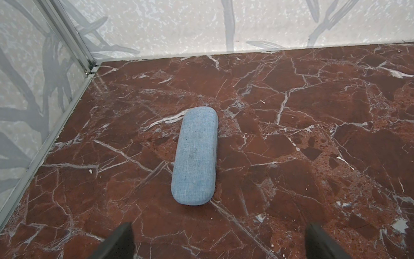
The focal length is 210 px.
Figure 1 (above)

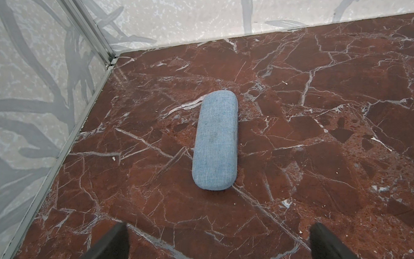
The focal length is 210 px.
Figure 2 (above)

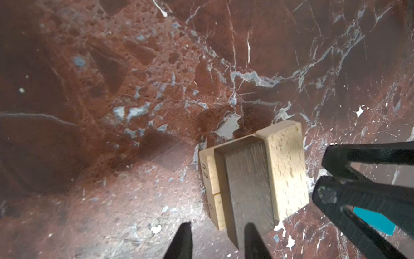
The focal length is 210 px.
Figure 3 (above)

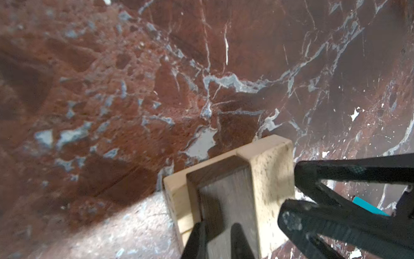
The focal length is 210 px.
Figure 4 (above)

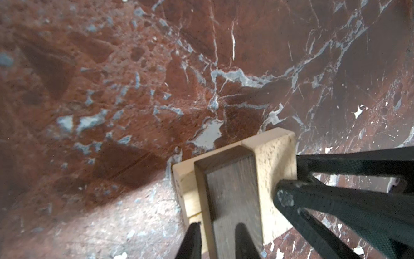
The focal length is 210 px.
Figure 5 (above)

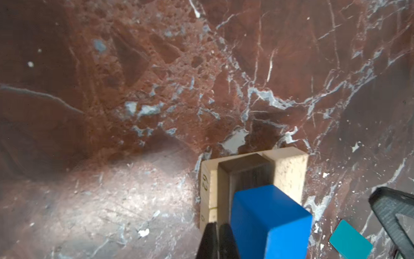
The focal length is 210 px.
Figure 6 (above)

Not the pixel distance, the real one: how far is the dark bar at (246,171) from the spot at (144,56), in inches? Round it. Approximately 3 inches
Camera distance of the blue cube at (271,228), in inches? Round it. Approximately 4 inches
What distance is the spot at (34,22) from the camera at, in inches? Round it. Approximately 3 inches
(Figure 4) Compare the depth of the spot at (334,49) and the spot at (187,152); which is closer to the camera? The spot at (187,152)
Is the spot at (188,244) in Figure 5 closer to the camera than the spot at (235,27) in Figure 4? Yes
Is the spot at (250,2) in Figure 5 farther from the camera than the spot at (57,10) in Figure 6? Yes
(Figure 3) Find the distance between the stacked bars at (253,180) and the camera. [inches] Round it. Approximately 5 inches
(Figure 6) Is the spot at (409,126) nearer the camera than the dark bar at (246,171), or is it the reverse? The dark bar at (246,171)
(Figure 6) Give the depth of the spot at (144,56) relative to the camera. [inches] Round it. Approximately 4 inches
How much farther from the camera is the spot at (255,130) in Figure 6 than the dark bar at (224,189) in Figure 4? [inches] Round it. 2 inches
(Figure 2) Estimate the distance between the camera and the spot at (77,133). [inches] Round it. Approximately 17 inches
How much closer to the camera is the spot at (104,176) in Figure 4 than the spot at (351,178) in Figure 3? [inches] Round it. 1 inch
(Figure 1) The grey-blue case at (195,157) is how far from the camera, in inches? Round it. Approximately 12 inches
